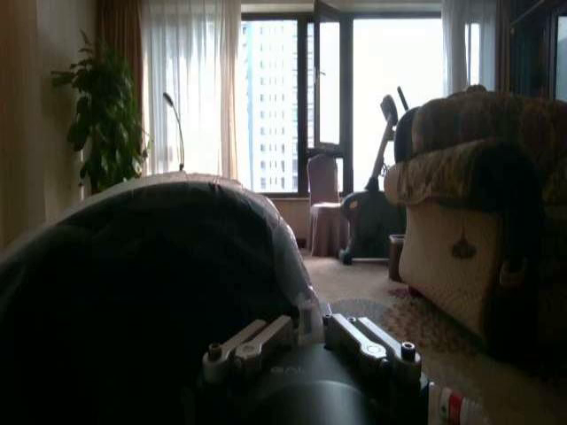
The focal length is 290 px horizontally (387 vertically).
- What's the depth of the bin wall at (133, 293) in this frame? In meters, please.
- 0.22 m
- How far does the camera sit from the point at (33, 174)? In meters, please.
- 2.57 m
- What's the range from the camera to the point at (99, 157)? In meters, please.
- 2.73 m
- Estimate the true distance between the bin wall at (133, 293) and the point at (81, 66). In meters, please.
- 3.35 m
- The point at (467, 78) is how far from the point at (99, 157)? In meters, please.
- 4.19 m
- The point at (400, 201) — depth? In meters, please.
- 1.69 m
